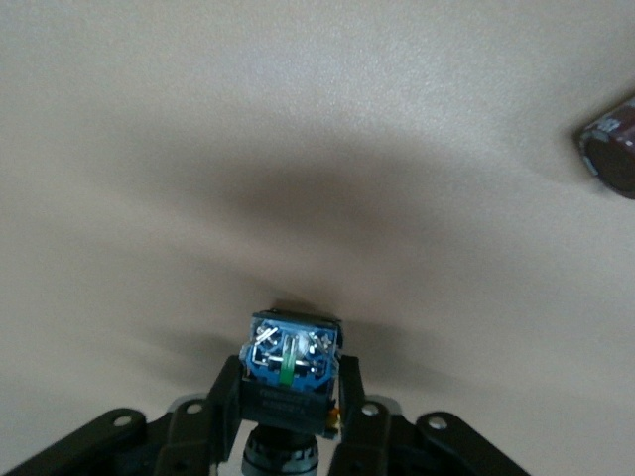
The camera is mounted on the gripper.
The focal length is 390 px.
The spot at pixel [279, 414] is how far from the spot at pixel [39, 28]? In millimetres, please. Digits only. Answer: 173
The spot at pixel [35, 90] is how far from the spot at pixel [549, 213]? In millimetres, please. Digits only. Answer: 209
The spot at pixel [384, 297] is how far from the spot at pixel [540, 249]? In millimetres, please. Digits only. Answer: 64
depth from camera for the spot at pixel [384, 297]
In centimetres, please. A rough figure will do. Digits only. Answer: 16
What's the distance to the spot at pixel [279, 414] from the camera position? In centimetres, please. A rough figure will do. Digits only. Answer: 14
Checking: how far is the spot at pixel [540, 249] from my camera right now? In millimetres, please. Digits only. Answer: 151
